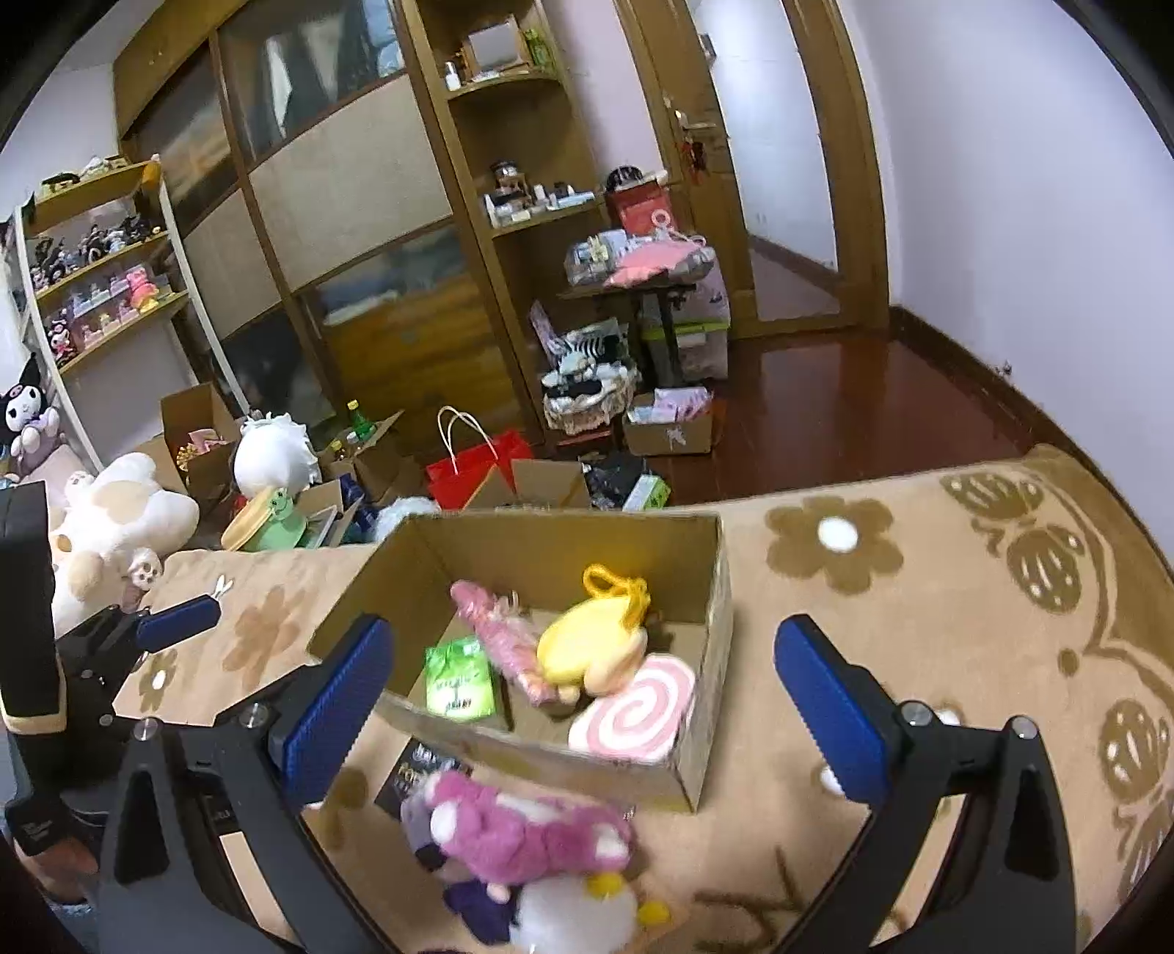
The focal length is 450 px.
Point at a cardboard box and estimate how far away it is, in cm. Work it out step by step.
Pixel: (687, 435)
Edges: (624, 437), (711, 432)
Size in pixels = √((711 - 624)² + (437 - 432)²) = 87 px
Actual size ≈ 23.7 cm
Depth = focal length · actual size / size in pixels = 450 · 23.7 / 87 = 122.6 cm
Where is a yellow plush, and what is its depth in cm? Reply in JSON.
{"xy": [593, 647], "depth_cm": 24.0}
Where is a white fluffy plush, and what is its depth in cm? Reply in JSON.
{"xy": [275, 455], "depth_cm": 89.7}
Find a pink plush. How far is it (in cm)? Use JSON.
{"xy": [507, 839], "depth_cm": 15.3}
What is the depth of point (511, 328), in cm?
121.6
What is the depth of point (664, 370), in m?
1.437
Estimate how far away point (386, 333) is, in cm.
134.4
